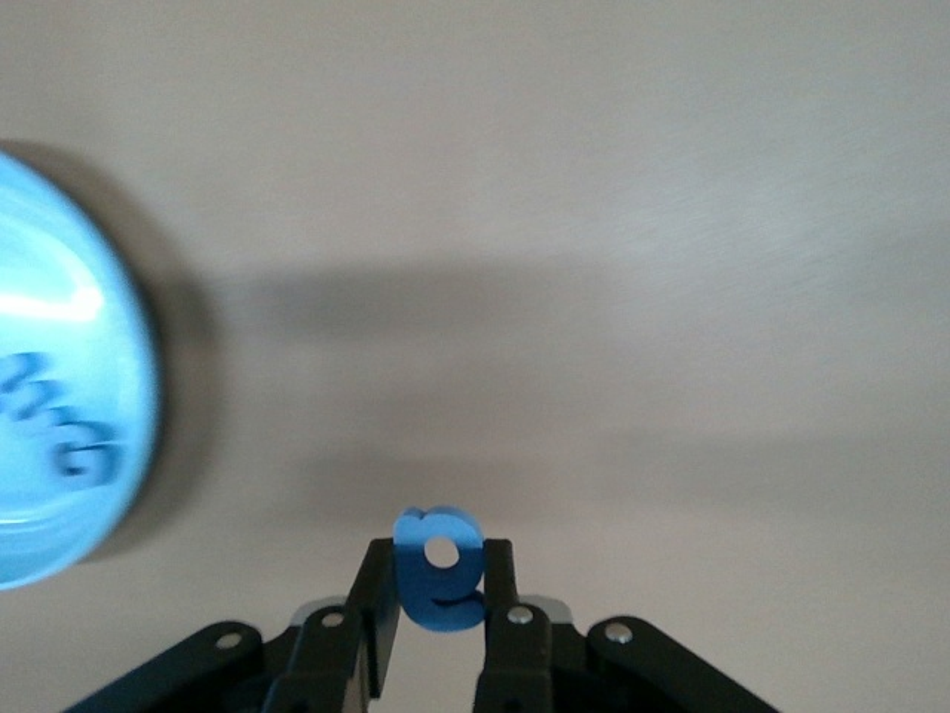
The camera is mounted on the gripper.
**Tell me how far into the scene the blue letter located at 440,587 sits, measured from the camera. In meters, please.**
0.140 meters

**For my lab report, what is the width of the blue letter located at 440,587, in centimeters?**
2.2 centimeters

